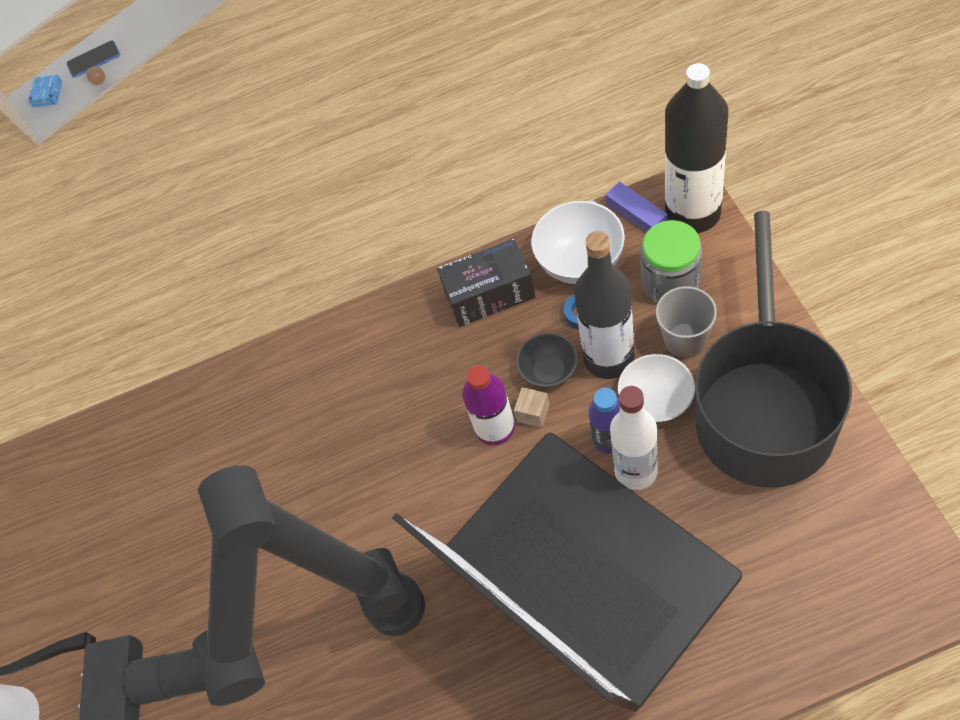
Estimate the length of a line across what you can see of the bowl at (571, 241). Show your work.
Physical span ~ 14.2 cm
Opposite edges: (536, 258), (619, 220)
Span in the image = sqrt((619 - 536)**2 + (258 - 220)**2) = 91 px
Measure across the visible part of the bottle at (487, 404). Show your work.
Physical span ~ 5.6 cm
Opposite edges: (468, 411), (507, 398)
Span in the image = sqrt((507 - 468)**2 + (411 - 398)**2) = 41 px
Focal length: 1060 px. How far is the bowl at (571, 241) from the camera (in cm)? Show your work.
Depth = focal length * physical span / span in the image = 1060 * 14.2 / 91 = 165.4 cm
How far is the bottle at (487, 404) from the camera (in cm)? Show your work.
Depth = focal length * physical span / span in the image = 1060 * 5.6 / 41 = 144.8 cm
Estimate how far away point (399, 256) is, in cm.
248.7
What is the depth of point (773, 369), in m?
1.535
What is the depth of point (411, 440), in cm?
157.4
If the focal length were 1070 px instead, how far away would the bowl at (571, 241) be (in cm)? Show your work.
Depth = focal length * physical span / span in the image = 1070 * 14.2 / 91 = 167.0 cm
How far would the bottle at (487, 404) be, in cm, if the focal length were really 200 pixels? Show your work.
Depth = focal length * physical span / span in the image = 200 * 5.6 / 41 = 27.3 cm
